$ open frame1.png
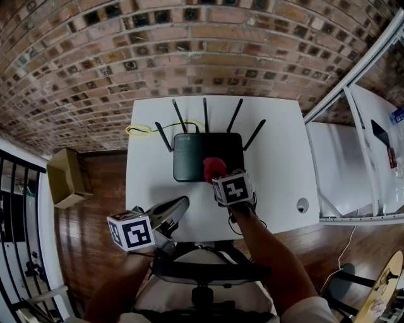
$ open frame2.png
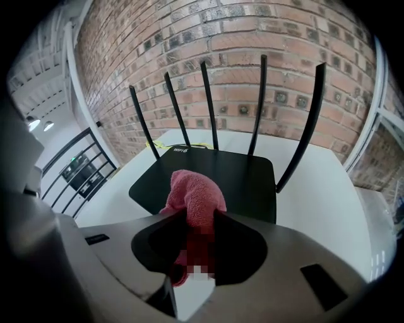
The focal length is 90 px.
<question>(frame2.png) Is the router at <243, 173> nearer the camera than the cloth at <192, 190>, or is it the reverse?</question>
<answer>the cloth</answer>
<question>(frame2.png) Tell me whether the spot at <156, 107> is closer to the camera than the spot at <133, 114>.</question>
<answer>yes</answer>
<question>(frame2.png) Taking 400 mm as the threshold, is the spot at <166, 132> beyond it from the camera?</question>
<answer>yes</answer>
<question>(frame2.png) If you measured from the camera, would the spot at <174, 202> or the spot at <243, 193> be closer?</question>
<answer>the spot at <174, 202></answer>
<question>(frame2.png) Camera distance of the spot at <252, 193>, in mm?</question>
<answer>133 mm</answer>
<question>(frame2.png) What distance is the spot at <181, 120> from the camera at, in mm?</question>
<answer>230 mm</answer>
